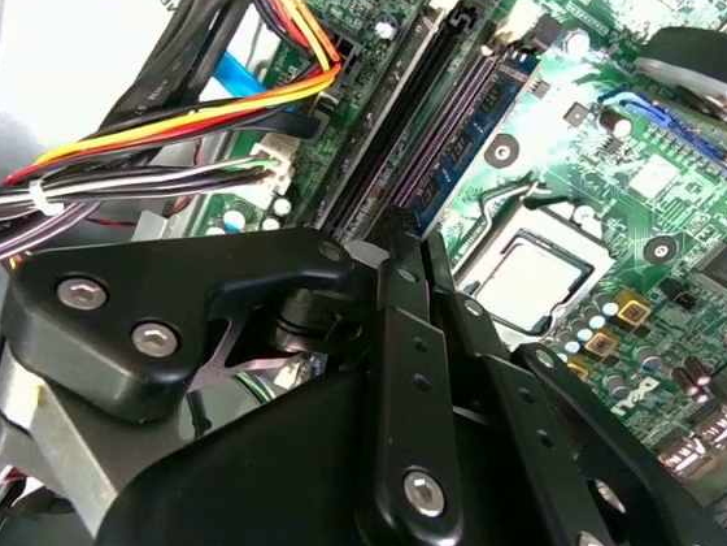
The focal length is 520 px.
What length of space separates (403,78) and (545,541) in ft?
0.359

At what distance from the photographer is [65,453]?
0.072m

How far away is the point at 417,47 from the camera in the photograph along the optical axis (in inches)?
5.42

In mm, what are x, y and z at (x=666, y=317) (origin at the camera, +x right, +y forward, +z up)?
(125, 208, -18)

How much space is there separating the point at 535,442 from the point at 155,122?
0.107 meters

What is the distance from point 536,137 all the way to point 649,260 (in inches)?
2.73

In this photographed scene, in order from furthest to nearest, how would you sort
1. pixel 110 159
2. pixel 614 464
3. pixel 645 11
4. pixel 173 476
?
pixel 645 11
pixel 110 159
pixel 614 464
pixel 173 476

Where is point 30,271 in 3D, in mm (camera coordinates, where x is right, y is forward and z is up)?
(-48, 75, 0)

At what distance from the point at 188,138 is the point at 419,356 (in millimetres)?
77

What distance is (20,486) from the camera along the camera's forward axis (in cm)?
17.9

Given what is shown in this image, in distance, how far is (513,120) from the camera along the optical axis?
6.65 inches

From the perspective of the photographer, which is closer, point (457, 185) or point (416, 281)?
point (416, 281)

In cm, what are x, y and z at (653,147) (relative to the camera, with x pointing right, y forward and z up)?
(9.9, 17.2, 4.3)

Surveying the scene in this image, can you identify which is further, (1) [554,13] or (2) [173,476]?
(1) [554,13]

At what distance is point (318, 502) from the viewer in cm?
6.6

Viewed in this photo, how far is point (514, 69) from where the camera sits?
0.153 meters

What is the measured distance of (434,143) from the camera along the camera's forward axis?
0.170m

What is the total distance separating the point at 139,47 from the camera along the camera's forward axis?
0.177 metres

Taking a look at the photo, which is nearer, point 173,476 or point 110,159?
point 173,476

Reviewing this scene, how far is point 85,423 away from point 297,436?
2.9 centimetres

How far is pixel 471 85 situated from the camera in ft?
0.523

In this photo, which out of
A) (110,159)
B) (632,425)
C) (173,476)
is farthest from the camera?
(632,425)

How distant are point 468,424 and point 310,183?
0.363 feet
